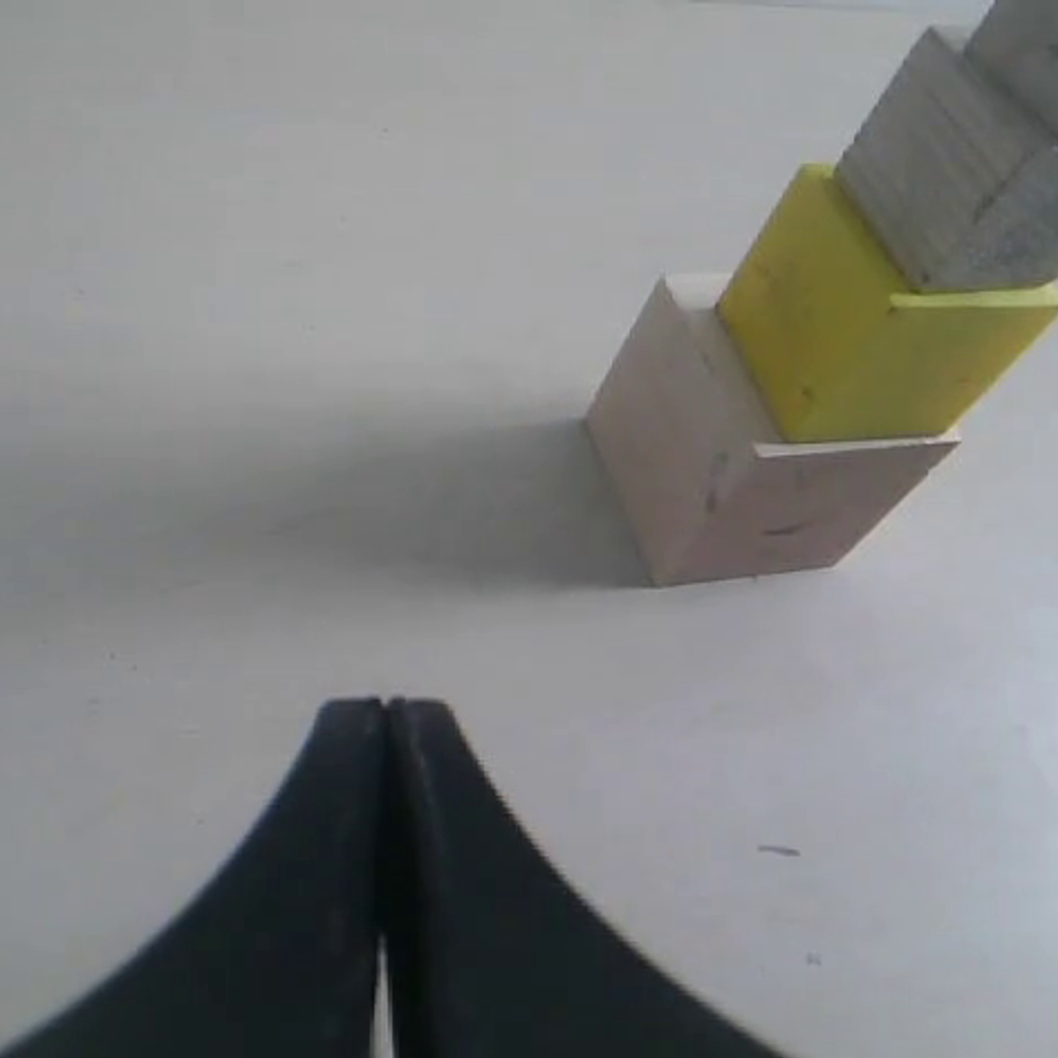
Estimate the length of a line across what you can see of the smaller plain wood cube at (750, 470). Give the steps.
Real size: about 10.9 cm
Opposite edges: (610, 373), (855, 543)
Apparent size = sqrt((855 - 610)^2 + (543 - 373)^2) = 298 px
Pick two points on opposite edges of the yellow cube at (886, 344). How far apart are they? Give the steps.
Real size: about 8.2 cm
Opposite edges: (741, 267), (980, 394)
Apparent size = sqrt((980 - 741)^2 + (394 - 267)^2) = 271 px
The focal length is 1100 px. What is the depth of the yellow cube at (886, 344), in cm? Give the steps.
Distance from the camera = focal length * real size / apparent size = 1100 * 8.2 / 271 = 33.3 cm
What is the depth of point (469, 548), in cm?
39.7
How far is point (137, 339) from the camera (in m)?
0.42
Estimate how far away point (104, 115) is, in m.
0.49
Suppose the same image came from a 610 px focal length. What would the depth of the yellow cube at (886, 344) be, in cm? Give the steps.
Distance from the camera = focal length * real size / apparent size = 610 * 8.2 / 271 = 18.5 cm
